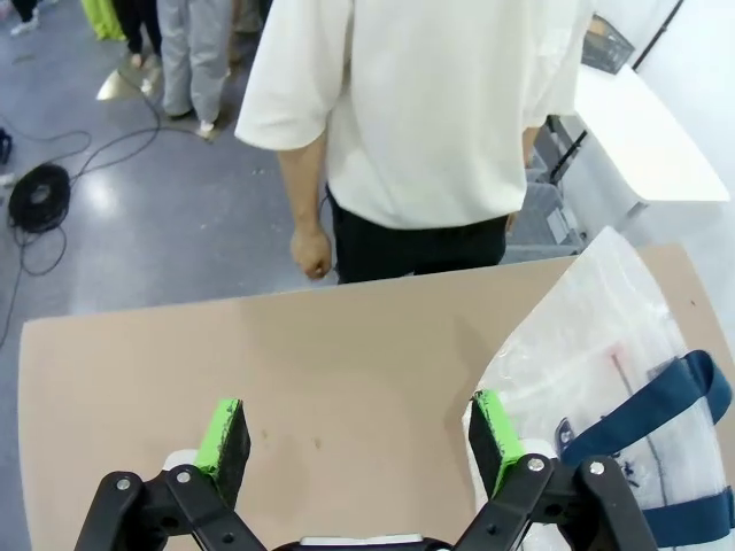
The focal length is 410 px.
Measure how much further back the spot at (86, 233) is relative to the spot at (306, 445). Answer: 95.5 cm
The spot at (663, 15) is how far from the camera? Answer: 102.4 cm
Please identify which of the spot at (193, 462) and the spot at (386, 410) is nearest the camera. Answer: The spot at (193, 462)
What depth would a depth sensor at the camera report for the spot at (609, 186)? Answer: 146.2 cm
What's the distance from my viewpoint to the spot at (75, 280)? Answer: 129.7 cm
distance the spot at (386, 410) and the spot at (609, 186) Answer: 148.0 cm
